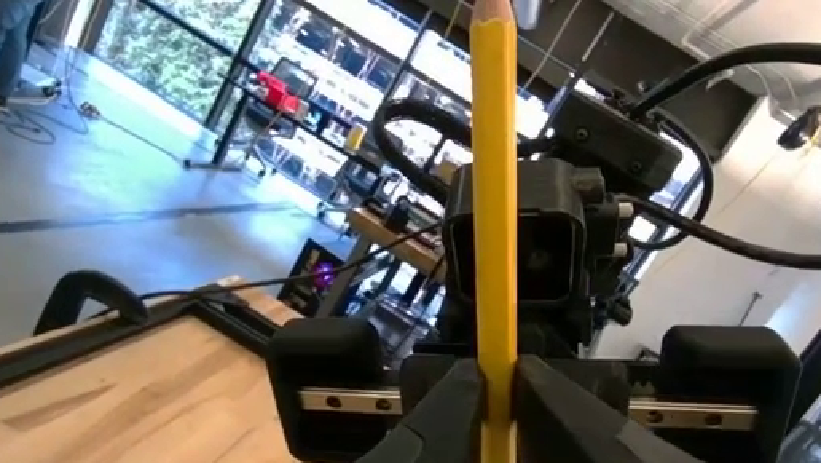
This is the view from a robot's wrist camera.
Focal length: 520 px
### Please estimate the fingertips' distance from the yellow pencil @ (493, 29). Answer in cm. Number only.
6.7

